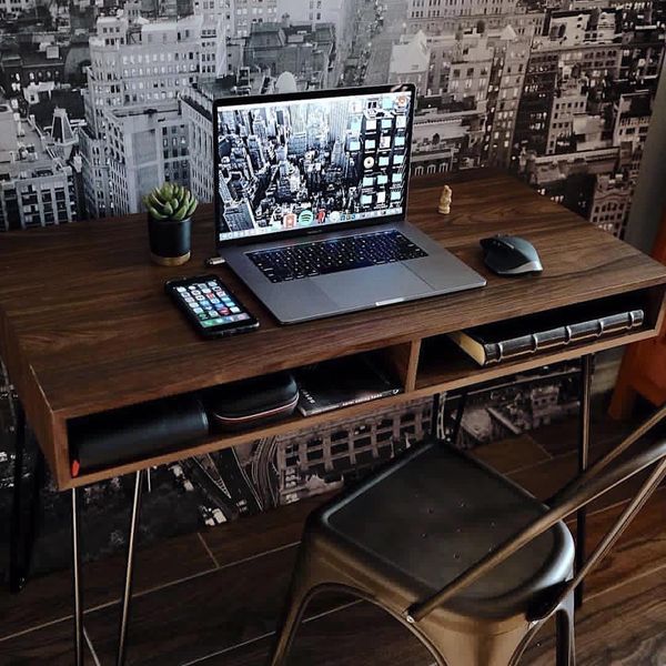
Input: Tell me how long the black keyboard at <334, 254> is, end to end.
Output: around 28 cm
Input: What is the Euclidean distance between the black cylindrical case at <135, 432> and the black keyboard at <334, 254>?
Output: around 49 cm
Input: Length of the stacked book at <547, 330>?
Output: around 30 cm
Input: Out of the black cylindrical case at <135, 432> and the laptop at <324, 202>, which one is the farther away?
Output: the laptop
Input: Tell me how long the smartphone is, end to end.
Output: around 15 cm
Input: Grasp planning: width of the smartphone?
Output: around 8 cm
Input: Okay, and how long is the black cylindrical case at <135, 432>?
Output: around 20 cm
